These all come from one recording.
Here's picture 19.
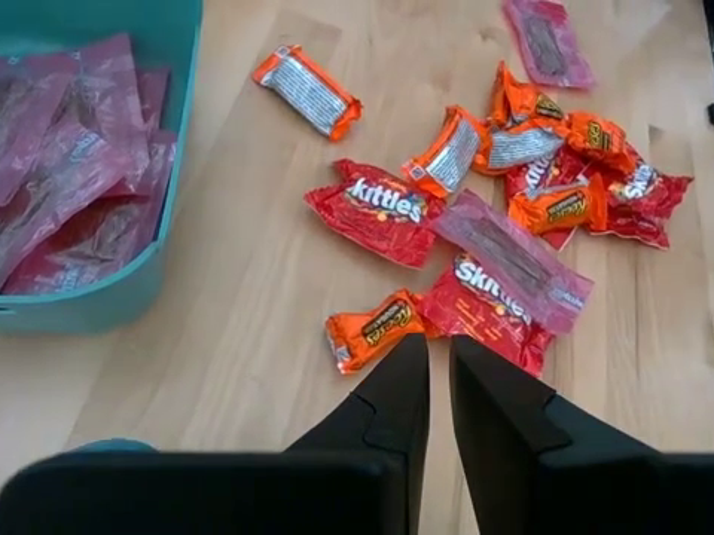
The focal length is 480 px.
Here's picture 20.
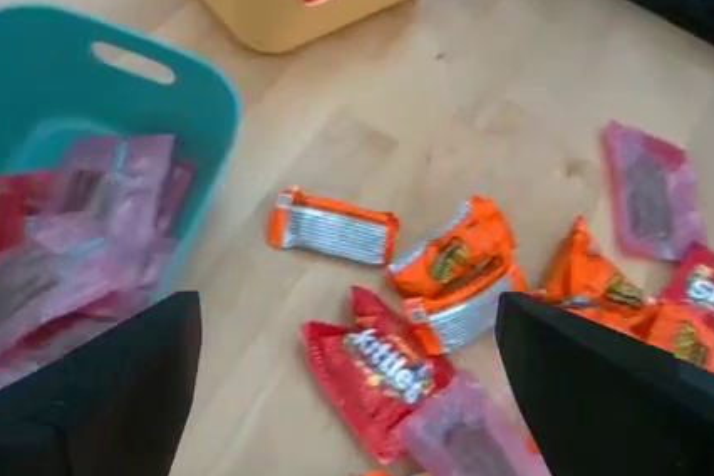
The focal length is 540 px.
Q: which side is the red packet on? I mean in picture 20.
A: left
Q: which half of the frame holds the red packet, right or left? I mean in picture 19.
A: right
